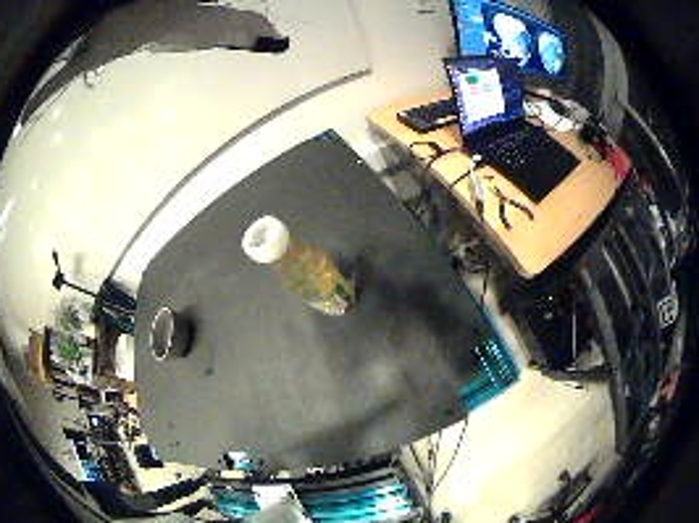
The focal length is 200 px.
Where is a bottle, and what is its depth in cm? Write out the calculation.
Position in the image: (306, 269)
Edges: (286, 284), (313, 248)
Span in the image = √((313 - 286)² + (284 - 248)²) = 45 px
Physical span ≈ 5.0 cm
Depth = focal length × physical span / span in the image = 200 × 5.0 / 45 = 22.2 cm
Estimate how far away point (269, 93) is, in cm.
51.3
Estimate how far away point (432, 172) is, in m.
0.45
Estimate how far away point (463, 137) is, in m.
0.41
